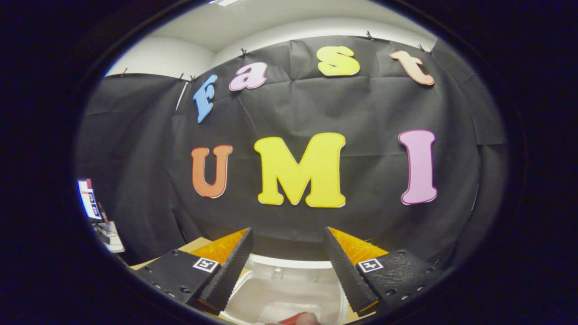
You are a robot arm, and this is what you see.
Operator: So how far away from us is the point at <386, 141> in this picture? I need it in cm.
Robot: 41.4cm.
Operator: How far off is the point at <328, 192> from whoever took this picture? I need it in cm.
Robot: 49.0cm.
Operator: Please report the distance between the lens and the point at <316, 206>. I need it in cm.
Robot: 50.5cm.
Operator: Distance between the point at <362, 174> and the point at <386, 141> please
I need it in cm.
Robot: 15.8cm.
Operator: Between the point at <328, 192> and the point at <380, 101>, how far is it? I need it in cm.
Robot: 44.2cm.
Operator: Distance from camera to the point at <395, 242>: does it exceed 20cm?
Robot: Yes.
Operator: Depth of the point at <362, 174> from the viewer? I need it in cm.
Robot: 44.7cm.
